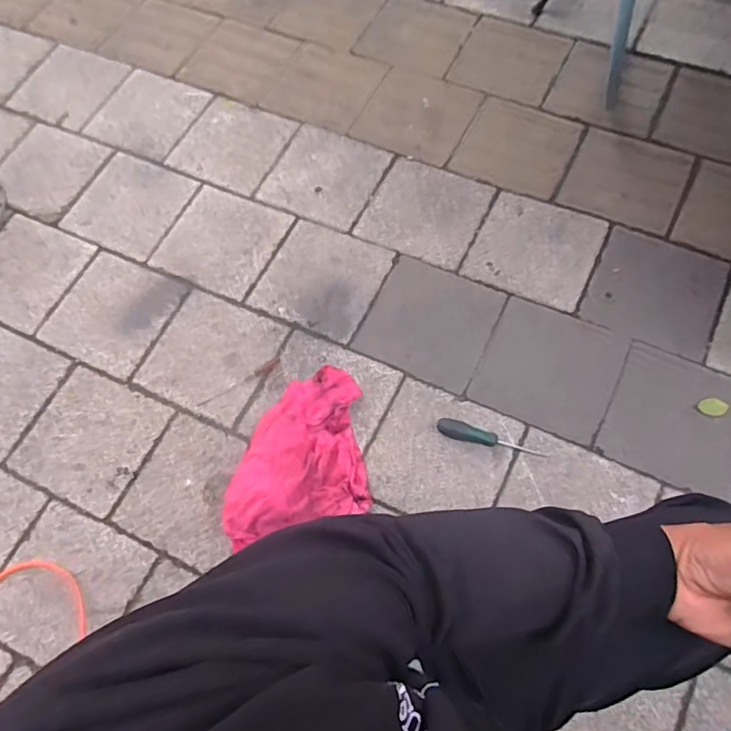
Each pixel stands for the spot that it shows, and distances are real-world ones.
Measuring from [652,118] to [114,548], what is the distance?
1.417 metres

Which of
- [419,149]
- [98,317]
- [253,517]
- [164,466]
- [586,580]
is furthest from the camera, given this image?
[419,149]

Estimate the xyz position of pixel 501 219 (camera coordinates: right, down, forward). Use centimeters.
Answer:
(28.9, -30.4, 124.9)

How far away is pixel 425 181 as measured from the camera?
1314mm

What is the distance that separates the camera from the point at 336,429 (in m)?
1.060

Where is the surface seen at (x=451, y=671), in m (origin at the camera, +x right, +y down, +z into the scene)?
(0.058, 0.205, 0.371)

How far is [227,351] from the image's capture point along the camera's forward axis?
115.9 centimetres

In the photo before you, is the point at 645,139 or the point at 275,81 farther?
the point at 275,81

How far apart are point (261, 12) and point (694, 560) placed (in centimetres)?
163.8

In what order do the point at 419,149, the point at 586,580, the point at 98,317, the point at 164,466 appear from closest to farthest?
the point at 586,580
the point at 164,466
the point at 98,317
the point at 419,149

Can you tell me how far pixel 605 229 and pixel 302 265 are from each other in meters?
0.630

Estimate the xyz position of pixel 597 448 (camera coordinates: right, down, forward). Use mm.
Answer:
(413, 150, 1014)

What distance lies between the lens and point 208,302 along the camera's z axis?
3.988 ft

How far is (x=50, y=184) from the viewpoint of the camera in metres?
1.369

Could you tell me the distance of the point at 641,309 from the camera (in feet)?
3.693

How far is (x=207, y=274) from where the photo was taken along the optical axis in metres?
1.234

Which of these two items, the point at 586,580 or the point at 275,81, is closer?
the point at 586,580

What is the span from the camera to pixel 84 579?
38.75 inches

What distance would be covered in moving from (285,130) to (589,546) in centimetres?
125.0

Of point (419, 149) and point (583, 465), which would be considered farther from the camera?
point (419, 149)

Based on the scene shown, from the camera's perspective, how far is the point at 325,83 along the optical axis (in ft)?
4.728

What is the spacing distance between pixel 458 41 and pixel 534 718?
147.4cm

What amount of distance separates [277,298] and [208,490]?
1.352 feet
